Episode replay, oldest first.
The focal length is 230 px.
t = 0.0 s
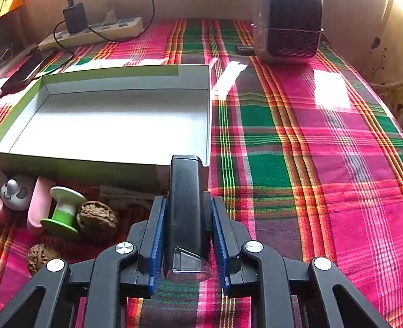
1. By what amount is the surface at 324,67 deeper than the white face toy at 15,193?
18.5 centimetres
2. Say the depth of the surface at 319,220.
16.9 centimetres
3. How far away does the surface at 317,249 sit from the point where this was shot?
15.3 centimetres
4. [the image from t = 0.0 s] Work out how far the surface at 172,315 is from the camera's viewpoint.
12.6 centimetres
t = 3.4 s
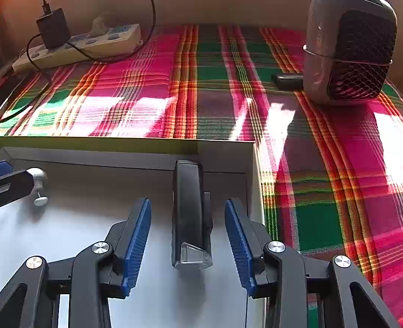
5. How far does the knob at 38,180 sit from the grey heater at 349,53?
29.4 centimetres
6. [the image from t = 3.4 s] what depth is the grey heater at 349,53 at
16.2 centimetres
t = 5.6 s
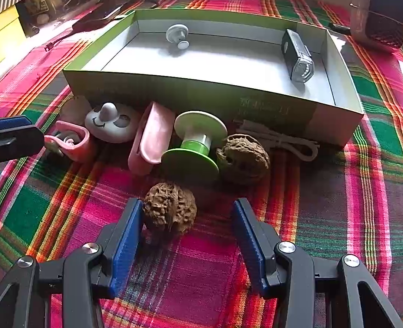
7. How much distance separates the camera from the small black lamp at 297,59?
17.6 centimetres
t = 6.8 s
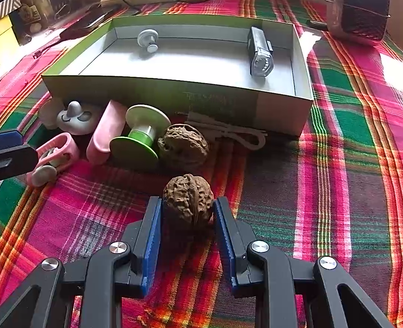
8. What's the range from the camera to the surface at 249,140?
15.7 centimetres
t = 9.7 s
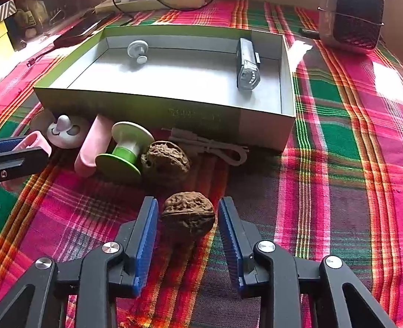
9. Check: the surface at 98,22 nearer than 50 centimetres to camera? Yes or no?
Yes
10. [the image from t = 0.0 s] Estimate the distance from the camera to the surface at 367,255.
14.4 centimetres
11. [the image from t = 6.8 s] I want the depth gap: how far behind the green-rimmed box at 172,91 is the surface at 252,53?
4.3 centimetres
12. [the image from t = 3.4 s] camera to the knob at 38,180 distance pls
14.8 centimetres
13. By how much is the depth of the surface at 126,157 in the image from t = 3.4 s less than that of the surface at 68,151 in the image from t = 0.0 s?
4.5 centimetres
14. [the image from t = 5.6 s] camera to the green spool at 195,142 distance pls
12.9 centimetres
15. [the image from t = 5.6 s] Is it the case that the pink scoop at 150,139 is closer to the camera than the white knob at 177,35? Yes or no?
Yes
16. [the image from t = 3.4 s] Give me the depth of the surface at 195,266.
11.5 centimetres
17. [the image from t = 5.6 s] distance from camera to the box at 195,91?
14.8 centimetres
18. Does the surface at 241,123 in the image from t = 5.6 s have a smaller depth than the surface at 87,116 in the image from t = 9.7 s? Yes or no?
Yes
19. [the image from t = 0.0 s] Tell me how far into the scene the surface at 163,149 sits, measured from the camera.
21.3 centimetres
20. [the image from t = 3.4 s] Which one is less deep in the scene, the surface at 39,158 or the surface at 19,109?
The surface at 39,158
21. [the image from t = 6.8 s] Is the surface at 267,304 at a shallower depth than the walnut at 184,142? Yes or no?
Yes
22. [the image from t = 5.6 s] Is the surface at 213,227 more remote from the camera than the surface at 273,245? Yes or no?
Yes
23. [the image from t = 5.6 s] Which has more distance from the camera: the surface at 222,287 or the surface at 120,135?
The surface at 120,135
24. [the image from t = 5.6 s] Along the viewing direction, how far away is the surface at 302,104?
13.5 centimetres
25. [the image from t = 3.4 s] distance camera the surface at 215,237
14.3 centimetres
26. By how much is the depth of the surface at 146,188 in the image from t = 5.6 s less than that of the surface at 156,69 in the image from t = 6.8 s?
8.1 centimetres
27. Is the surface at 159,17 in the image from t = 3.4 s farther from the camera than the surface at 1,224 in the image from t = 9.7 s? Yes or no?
Yes
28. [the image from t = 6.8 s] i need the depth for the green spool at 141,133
14.0 centimetres
